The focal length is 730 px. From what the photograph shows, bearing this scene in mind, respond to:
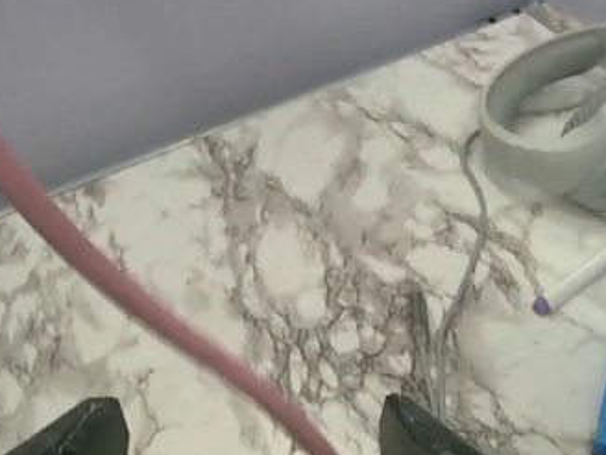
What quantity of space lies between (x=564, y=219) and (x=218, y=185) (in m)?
0.30

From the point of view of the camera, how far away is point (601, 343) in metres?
0.49

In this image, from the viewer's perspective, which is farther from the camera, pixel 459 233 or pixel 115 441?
pixel 459 233

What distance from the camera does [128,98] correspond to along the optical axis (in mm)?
729

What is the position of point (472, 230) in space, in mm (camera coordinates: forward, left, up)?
(584, -133, -3)

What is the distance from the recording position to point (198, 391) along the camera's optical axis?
0.51m

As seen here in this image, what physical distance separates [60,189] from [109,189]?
6.0 centimetres

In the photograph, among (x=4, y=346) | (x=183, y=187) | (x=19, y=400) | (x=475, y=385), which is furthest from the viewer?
(x=183, y=187)

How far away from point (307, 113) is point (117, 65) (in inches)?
7.38

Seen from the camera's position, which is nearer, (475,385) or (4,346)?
(475,385)

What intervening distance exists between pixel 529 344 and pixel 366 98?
32.2 cm

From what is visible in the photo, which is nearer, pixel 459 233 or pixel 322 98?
pixel 459 233

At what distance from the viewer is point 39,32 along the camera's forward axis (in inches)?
25.94

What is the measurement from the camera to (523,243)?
0.57 m

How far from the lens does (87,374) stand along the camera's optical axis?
0.54 metres

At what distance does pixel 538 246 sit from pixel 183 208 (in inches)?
11.96

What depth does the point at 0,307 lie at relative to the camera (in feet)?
1.98

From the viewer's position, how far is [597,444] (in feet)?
1.39

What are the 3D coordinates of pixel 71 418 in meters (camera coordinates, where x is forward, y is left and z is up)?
(0.125, 0.042, -0.034)

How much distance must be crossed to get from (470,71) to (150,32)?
0.31 meters

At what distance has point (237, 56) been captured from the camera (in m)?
0.75

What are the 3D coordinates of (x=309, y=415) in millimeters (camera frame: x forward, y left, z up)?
(484, -4, -128)

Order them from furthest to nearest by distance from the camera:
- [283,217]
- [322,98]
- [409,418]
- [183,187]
[322,98]
[183,187]
[283,217]
[409,418]
